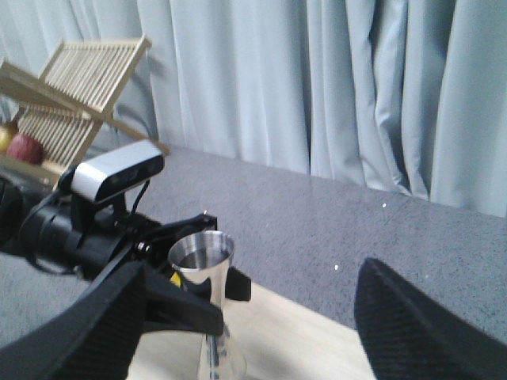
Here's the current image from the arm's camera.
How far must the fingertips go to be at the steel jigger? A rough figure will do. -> Around 0.17 m, I'd say.
